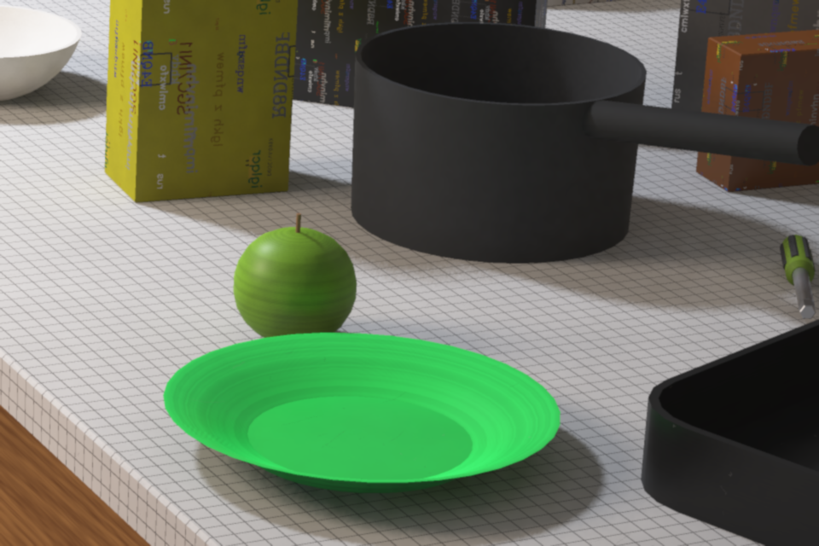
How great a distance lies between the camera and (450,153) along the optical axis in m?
1.942

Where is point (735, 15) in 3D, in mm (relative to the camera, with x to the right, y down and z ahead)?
(211, -167, 2232)

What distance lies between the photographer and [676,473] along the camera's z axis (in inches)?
64.40

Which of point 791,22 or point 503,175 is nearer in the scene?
point 503,175

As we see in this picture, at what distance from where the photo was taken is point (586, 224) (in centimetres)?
197.2

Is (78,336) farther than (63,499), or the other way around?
(63,499)

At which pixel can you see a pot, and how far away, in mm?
(519, 152), 1937 mm

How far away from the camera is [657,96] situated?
229.4 centimetres

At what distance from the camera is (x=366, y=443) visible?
168.7 cm

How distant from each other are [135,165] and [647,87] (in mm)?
442

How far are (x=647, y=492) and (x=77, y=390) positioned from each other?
0.975 ft

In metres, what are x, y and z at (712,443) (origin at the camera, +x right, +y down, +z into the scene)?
(0.142, 0.080, 1.616)

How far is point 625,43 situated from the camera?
241.2 cm

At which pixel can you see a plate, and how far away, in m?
(362, 409), 1.727 m

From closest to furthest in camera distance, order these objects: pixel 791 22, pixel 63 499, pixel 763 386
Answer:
1. pixel 763 386
2. pixel 791 22
3. pixel 63 499

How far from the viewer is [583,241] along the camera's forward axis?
1.974 meters

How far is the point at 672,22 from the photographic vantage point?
2473 mm

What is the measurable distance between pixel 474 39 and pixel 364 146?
135 millimetres

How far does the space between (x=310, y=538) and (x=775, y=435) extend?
275 mm
